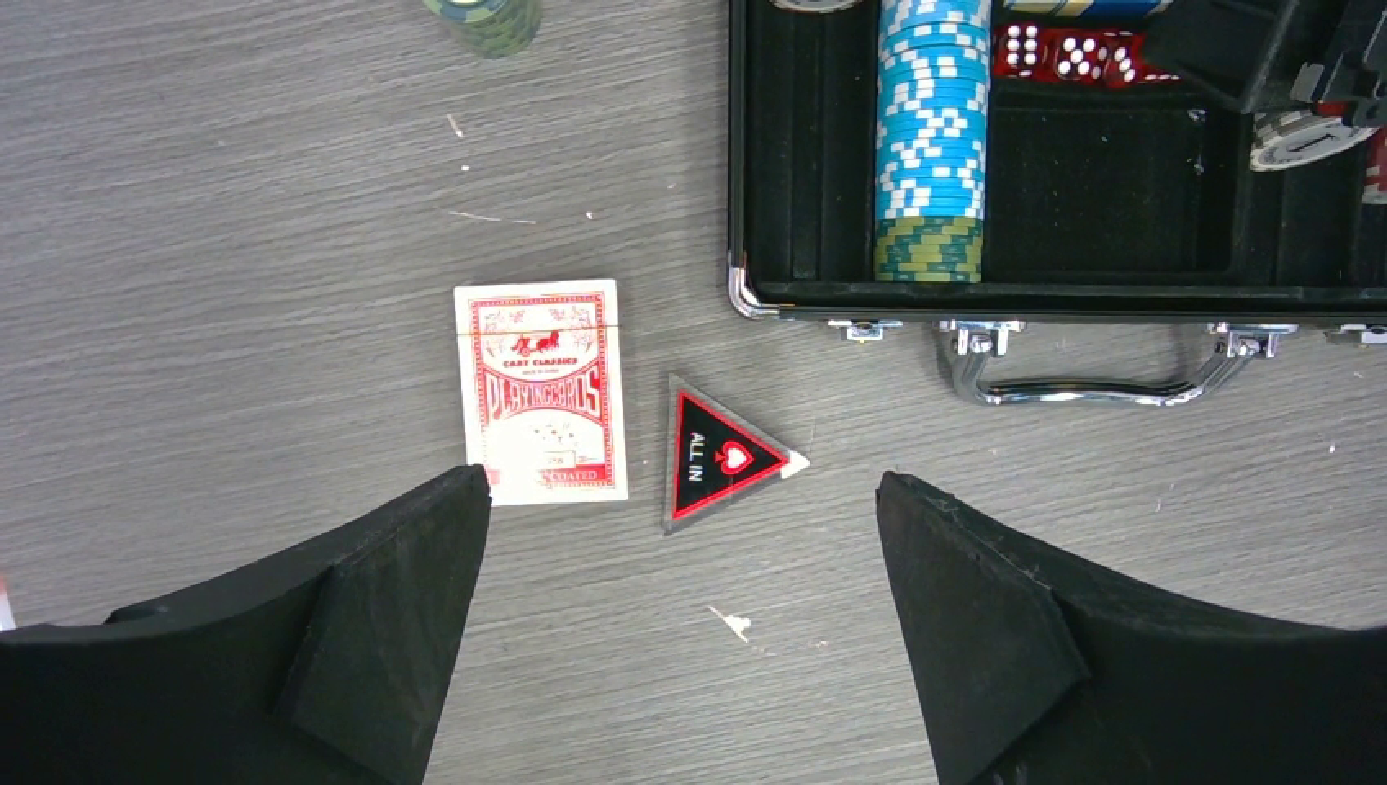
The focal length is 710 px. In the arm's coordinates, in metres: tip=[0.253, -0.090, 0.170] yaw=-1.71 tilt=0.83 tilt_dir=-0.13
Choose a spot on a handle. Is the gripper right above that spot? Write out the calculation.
Handle: pixel (1250, 342)
Where the gripper would land: (687, 422)
Offset right in the image ~ 0.217 m
Offset up in the image ~ 0.033 m
Image right, in the arm's axes = (cos(yaw), sin(yaw)) = (cos(-1.71), sin(-1.71)) = (-0.139, -0.990)
Image up, in the arm's axes = (-sin(yaw), cos(yaw)) = (0.990, -0.139)
Move = offset right * image right + offset up * image up = 0.217 * (-0.139, -0.990) + 0.033 * (0.990, -0.139) = (0.003, -0.219) m
Goal = tip + move = (0.253, -0.090) + (0.003, -0.219) = (0.256, -0.309) m
Distance to move = sqrt(0.003**2 + (-0.219)**2) = 0.219 m
Lined up (within 0.02 m)? 0.219 >= 0.02, so no
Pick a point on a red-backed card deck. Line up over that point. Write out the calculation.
Red-backed card deck: pixel (537, 327)
Where the gripper would land: (687, 422)
Offset right in the image ~ -0.061 m
Offset up in the image ~ 0.039 m
Image right, in the arm's axes = (cos(yaw), sin(yaw)) = (cos(-1.71), sin(-1.71)) = (-0.139, -0.990)
Image up, in the arm's axes = (-sin(yaw), cos(yaw)) = (0.990, -0.139)
Move = offset right * image right + offset up * image up = -0.061 * (-0.139, -0.990) + 0.039 * (0.990, -0.139) = (0.047, 0.055) m
Goal = tip + move = (0.253, -0.090) + (0.047, 0.055) = (0.300, -0.035) m
Distance to move = sqrt(0.047**2 + 0.055**2) = 0.072 m
Lined up before moving (within 0.02 m)? 0.072 >= 0.02, so no
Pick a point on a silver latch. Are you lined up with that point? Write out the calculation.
Silver latch: pixel (859, 331)
Where the gripper would land: (687, 422)
Offset right in the image ~ 0.065 m
Offset up in the image ~ 0.037 m
Image right, in the arm's axes = (cos(yaw), sin(yaw)) = (cos(-1.71), sin(-1.71)) = (-0.139, -0.990)
Image up, in the arm's axes = (-sin(yaw), cos(yaw)) = (0.990, -0.139)
Move = offset right * image right + offset up * image up = 0.065 * (-0.139, -0.990) + 0.037 * (0.990, -0.139) = (0.028, -0.069) m
Goal = tip + move = (0.253, -0.090) + (0.028, -0.069) = (0.281, -0.159) m
Distance to move = sqrt(0.028**2 + (-0.069)**2) = 0.074 m
Lined up (within 0.02 m)? 0.074 >= 0.02, so no
